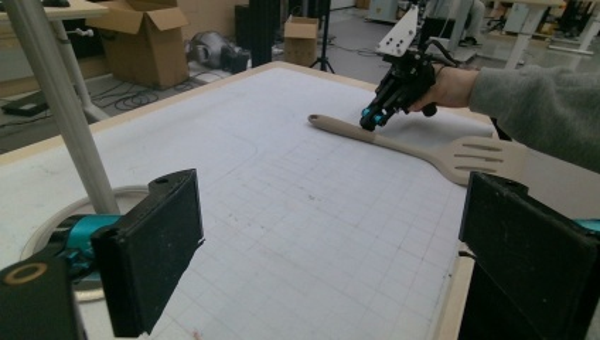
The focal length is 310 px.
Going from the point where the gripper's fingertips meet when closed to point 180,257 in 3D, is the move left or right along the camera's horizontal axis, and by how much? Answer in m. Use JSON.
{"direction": "left", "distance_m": 0.041}

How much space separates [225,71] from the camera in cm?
249.8

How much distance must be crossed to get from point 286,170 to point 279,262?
15.0 cm

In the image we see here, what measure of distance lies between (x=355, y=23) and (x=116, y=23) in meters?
3.535

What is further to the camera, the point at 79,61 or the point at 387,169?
the point at 79,61

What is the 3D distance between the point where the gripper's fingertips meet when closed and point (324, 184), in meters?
0.278

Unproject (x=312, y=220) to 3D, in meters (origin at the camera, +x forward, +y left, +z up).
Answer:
(0.336, -0.013, -0.055)

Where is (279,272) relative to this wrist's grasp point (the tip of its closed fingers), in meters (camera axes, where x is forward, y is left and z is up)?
(0.165, 0.028, -0.085)

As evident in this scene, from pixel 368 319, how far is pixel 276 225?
0.422ft

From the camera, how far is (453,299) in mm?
265

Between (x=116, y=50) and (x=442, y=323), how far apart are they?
101.56 inches

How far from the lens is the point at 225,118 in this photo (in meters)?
0.529

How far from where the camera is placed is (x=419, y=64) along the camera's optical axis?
1.466ft

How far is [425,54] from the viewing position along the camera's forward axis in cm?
44.2

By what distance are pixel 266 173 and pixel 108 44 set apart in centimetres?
239.1

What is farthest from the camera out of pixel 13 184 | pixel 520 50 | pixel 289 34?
pixel 520 50

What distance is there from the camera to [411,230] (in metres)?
0.334

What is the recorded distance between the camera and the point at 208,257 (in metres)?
0.289

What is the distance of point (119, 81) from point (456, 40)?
3162 mm

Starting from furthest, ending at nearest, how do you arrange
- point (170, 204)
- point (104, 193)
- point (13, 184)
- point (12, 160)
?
point (12, 160), point (13, 184), point (104, 193), point (170, 204)

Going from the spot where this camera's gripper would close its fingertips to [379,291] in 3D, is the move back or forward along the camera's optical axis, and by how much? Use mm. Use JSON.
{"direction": "forward", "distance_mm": 155}

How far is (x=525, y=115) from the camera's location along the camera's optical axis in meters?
0.424

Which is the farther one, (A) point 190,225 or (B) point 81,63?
(B) point 81,63

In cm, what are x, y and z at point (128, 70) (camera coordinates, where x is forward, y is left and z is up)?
(223.2, 125.9, 73.0)

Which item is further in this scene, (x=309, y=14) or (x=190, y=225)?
(x=309, y=14)

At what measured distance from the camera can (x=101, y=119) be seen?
5.644 feet

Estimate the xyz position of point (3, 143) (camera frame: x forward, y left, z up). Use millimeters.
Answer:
(1574, 1529, 135)
